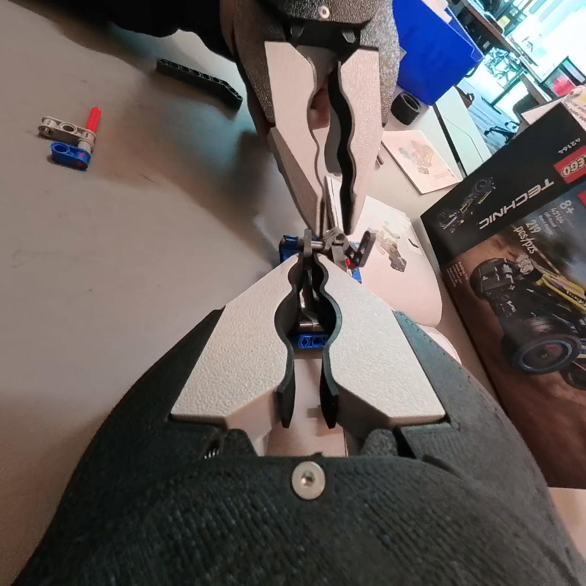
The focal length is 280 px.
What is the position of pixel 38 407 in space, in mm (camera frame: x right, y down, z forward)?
(-94, 42, 113)

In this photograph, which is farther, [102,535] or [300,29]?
[300,29]

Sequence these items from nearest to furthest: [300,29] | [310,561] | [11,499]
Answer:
[310,561]
[11,499]
[300,29]

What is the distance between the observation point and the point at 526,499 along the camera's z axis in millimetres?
50

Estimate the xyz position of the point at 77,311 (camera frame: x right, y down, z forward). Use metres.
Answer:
(-0.094, 0.008, 0.131)

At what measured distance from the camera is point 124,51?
8.39 inches

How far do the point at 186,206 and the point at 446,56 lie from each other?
0.54 m

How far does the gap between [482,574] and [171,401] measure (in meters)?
0.06

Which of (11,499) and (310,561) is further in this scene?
(11,499)

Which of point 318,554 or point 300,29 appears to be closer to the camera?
point 318,554

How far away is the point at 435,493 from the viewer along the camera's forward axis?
0.05 metres

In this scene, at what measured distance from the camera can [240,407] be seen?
67 mm

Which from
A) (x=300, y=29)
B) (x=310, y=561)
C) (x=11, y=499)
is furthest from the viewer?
(x=300, y=29)

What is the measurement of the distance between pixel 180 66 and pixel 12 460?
10.36 inches

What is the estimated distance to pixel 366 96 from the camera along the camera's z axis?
15.6 centimetres

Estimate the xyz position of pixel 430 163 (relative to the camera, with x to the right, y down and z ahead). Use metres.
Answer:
(0.200, -0.188, 0.394)

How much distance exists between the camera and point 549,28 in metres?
3.76

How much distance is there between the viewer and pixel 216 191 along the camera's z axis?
19.7cm

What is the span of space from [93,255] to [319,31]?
16.8cm

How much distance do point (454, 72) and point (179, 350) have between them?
0.64 metres

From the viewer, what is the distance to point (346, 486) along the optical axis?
50 mm

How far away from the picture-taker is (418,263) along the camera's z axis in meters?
0.25
